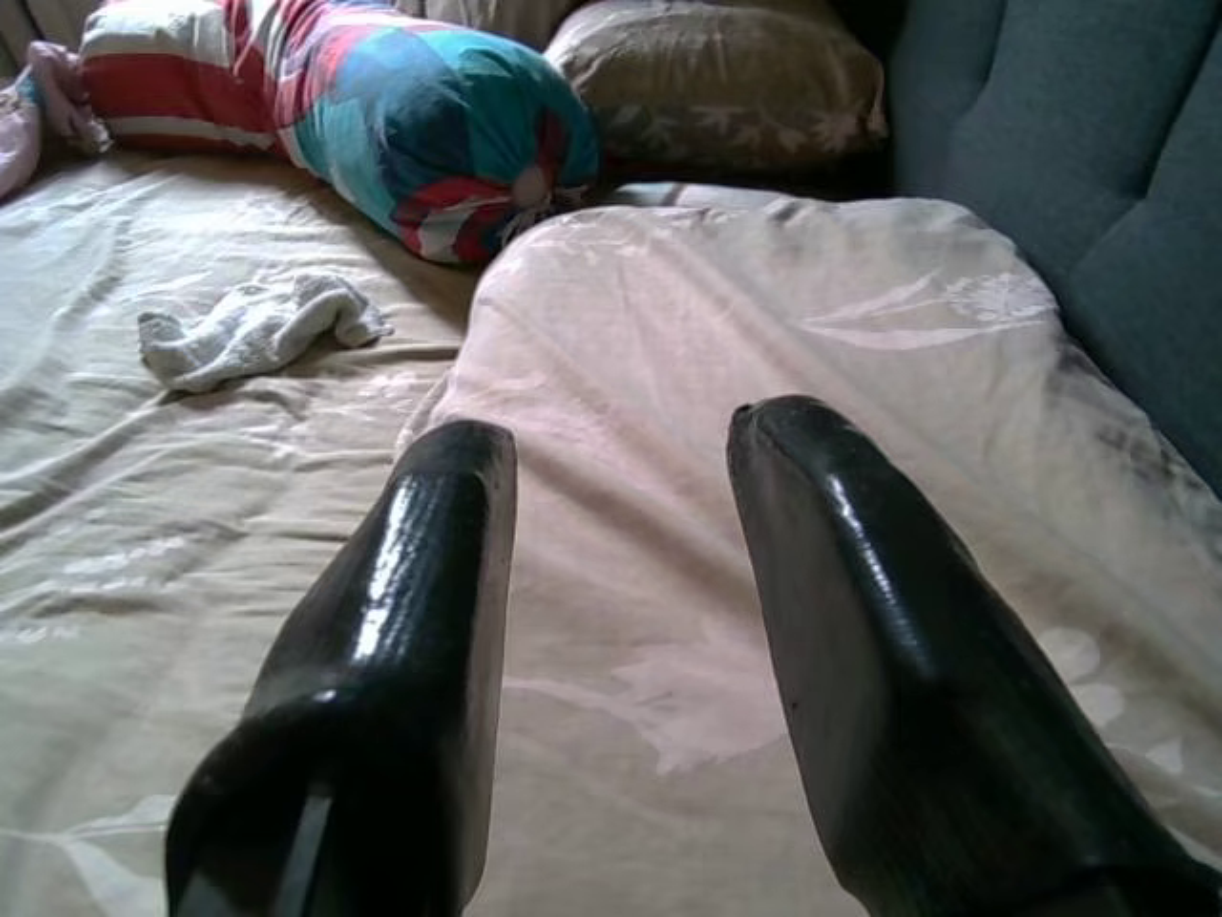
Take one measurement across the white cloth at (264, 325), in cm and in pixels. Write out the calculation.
True span ≈ 18.0 cm
Edge pixels: (144, 361), (366, 296)
Span in the image = √((366 − 144)² + (361 − 296)²) = 231 px
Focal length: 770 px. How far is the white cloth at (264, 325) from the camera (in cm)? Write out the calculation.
Distance from the camera = focal length × true span ÷ span in the image = 770 × 18.0 ÷ 231 = 60.0 cm
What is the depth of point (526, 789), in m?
0.207
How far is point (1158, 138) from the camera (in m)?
0.376
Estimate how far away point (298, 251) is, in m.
0.784
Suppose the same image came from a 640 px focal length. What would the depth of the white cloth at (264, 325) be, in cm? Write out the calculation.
Distance from the camera = focal length × true span ÷ span in the image = 640 × 18.0 ÷ 231 = 49.9 cm
